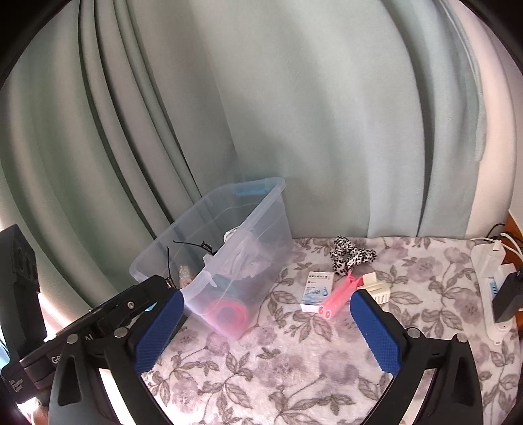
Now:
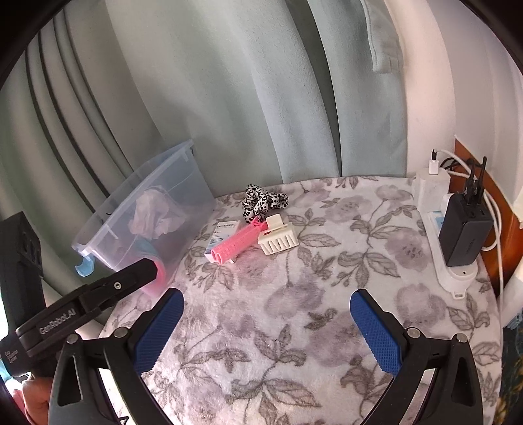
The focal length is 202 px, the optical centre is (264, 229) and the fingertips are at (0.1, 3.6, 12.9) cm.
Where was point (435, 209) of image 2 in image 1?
[490, 275]
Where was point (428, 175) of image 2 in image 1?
[492, 251]
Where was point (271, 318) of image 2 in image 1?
[373, 367]
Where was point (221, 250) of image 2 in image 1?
[330, 306]
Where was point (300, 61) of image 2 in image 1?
[417, 134]
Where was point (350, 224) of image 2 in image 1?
[428, 284]
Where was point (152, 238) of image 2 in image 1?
[235, 279]
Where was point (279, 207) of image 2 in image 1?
[368, 262]
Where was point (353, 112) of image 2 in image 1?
[444, 186]
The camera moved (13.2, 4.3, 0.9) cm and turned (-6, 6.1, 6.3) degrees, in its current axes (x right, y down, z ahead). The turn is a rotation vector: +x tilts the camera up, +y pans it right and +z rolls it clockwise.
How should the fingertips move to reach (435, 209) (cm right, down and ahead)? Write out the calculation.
Match in image 1: (490, 275)
Lens distortion: too large to triangulate
Estimated depth ≈ 18.9 cm
Right of the camera ≈ 22.0 cm
Down from the camera ≈ -2.7 cm
From the fingertips = (right, down, depth) - fingertips = (22.0, -2.7, 18.9) - (0.1, 3.6, 12.9) = (21.9, -6.3, 6.0) cm
Between the fingers? no
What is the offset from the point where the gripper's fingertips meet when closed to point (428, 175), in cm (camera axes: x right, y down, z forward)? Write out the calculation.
Match in image 1: (492, 251)
Lens distortion: too large to triangulate
Estimated depth ≈ 17.5 cm
Right of the camera ≈ 19.5 cm
Down from the camera ≈ -6.5 cm
From the fingertips = (right, down, depth) - fingertips = (19.5, -6.5, 17.5) - (0.1, 3.6, 12.9) = (19.4, -10.1, 4.6) cm
Between the fingers? no
